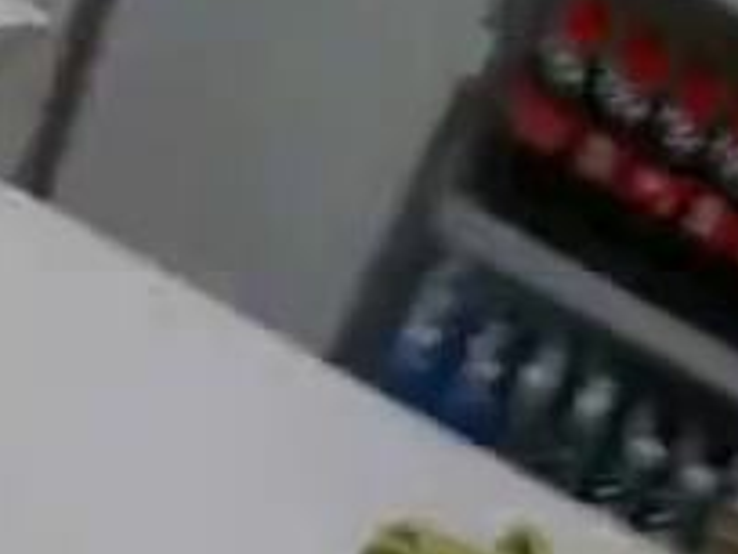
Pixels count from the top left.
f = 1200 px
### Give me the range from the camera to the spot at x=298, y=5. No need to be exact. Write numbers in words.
one hundred ninety-seven centimetres

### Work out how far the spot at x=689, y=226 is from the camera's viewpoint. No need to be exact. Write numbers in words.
one hundred thirty-one centimetres

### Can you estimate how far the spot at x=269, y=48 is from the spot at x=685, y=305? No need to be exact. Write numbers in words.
ninety-two centimetres

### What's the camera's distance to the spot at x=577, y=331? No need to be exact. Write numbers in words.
one hundred fifty-six centimetres

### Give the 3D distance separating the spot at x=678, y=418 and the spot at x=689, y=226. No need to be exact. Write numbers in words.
thirty-two centimetres

